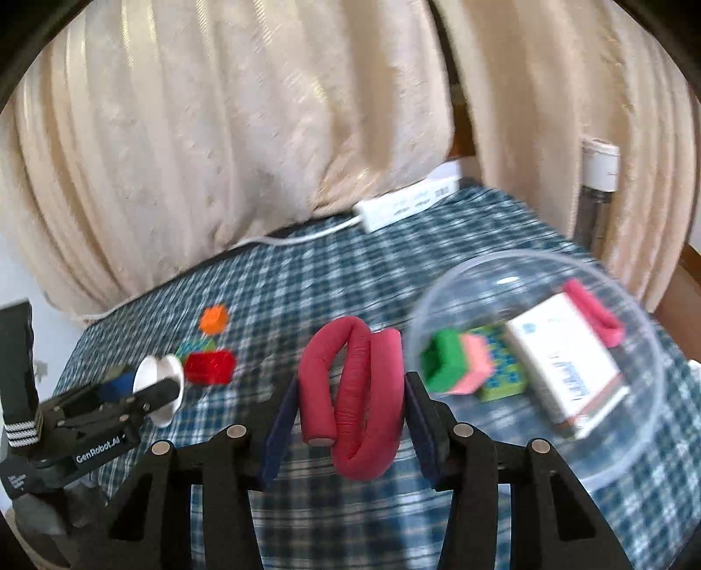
Input: Report the point-to-point distance between the dotted green block located at <504, 373> and the pink block located at <476, 364>. I need it in millimeters. Format: JSON
Output: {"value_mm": 30}
Input: Find the distance between the plaid tabletop located at <307, 281> and the camera. I need it in millimeters. Format: JSON
Output: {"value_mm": 353}
Input: Determine whether the white box located at <565, 364> or the bent red foam roller located at <355, 395> is closer to the camera. Format: JSON
Output: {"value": "bent red foam roller"}
Input: Ranking the spot at <142, 295> and the pink block located at <476, 364> by distance from the camera, which comes out farther? Format: JSON
Output: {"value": "spot at <142, 295>"}
Input: Is the camera more than 300mm away from the spot at <413, 347>? Format: JSON
Output: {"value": false}
Input: Can you estimate how far the plaid tabletop located at <307, 281> is from the bent red foam roller located at <355, 395>? I need it in millimeters. Format: JSON
Output: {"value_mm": 259}
